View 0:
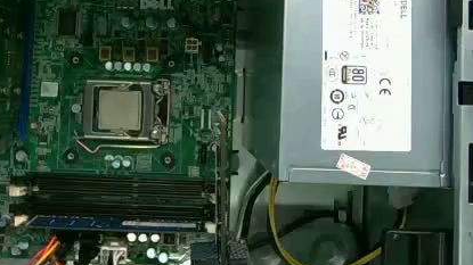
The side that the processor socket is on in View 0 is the left.
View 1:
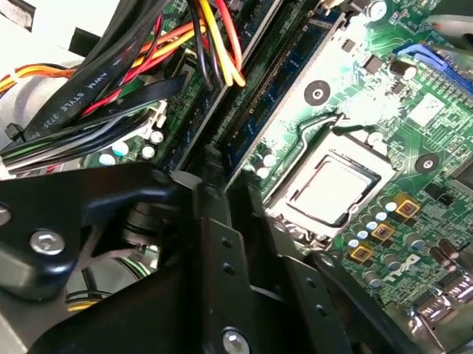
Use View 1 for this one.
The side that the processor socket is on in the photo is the right.
